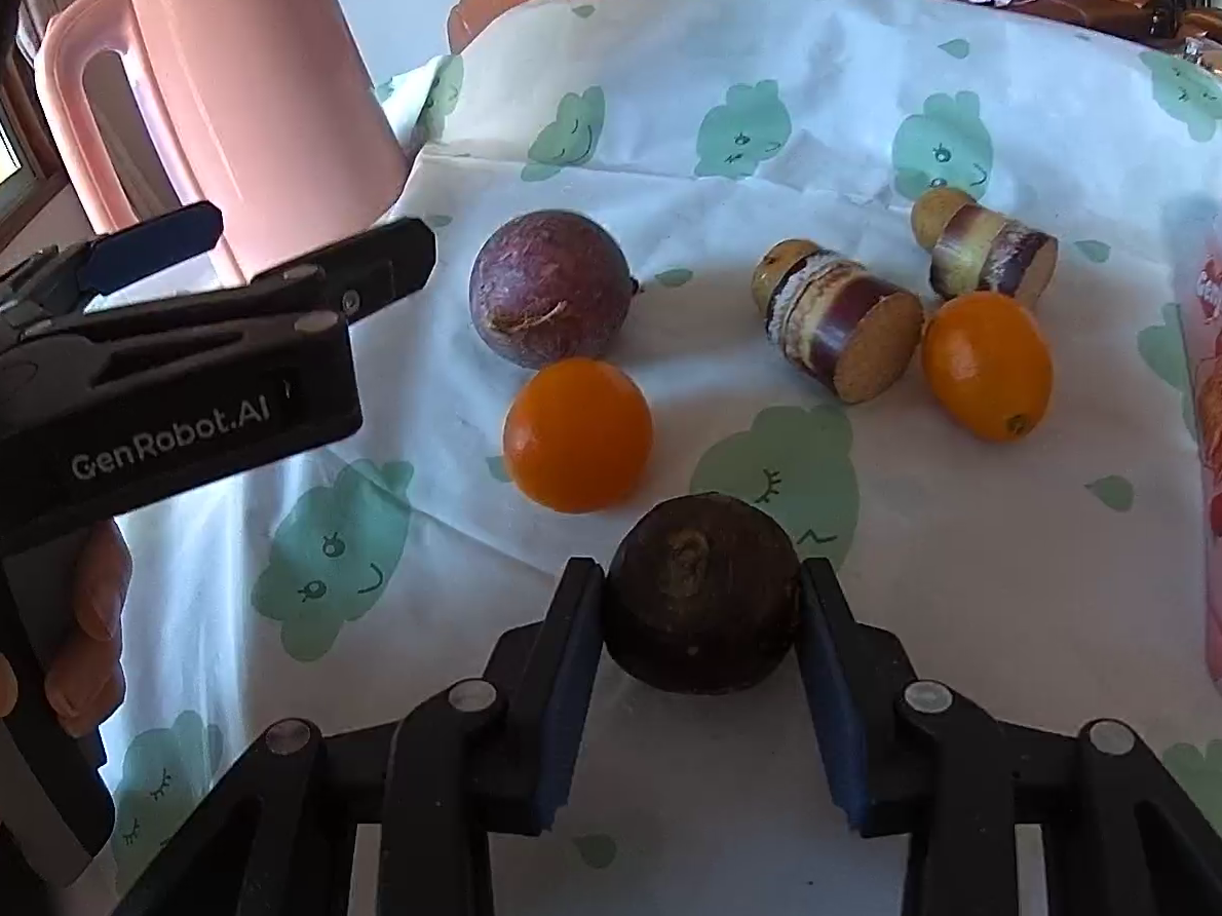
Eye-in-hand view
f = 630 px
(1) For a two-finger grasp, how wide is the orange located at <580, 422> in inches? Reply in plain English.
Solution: My estimate is 1.4in.
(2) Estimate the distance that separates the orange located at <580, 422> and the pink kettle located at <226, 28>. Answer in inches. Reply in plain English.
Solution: That's roughly 11.3in.
